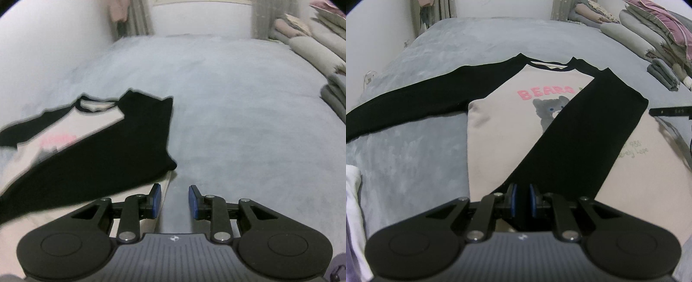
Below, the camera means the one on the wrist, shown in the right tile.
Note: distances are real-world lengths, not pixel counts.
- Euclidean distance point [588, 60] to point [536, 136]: 40.4cm.
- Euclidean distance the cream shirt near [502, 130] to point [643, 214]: 21.3cm.
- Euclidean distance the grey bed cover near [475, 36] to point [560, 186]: 66.3cm.
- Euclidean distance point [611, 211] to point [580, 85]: 29.5cm.
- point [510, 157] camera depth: 18.5cm.
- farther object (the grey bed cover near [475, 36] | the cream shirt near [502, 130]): The grey bed cover.
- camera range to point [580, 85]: 30.5cm.
